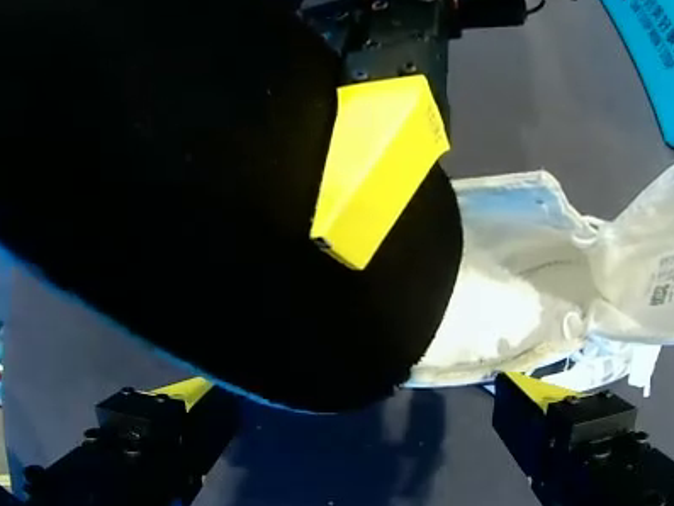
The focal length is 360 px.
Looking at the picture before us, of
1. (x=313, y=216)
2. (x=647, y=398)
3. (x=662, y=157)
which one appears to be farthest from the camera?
(x=662, y=157)

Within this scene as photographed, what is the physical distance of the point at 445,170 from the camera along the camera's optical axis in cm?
24.4

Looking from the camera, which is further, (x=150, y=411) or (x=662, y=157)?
(x=662, y=157)

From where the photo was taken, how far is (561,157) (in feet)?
0.818

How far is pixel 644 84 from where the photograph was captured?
28.1cm

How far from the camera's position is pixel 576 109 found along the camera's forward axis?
26.4 centimetres

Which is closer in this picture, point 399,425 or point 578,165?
point 399,425

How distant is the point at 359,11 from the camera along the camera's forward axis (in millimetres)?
97

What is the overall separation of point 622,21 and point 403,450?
0.578 metres

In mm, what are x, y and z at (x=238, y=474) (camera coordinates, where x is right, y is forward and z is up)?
(-65, 190, -140)

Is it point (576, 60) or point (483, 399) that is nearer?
point (483, 399)

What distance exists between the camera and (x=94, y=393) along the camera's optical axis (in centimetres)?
20.0

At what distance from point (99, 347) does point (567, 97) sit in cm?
45.2

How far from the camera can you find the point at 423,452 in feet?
0.635

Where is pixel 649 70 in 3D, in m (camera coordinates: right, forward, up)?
(0.377, 0.267, 0.226)

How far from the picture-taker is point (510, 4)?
0.090 metres

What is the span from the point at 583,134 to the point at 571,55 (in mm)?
120

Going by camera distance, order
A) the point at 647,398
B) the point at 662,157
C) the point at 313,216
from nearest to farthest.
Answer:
the point at 313,216 < the point at 647,398 < the point at 662,157

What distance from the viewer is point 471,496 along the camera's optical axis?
0.184m

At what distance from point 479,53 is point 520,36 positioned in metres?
0.072

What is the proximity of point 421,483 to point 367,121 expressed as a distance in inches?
8.46

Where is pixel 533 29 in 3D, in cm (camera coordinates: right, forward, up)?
(21.3, 29.5, 25.0)
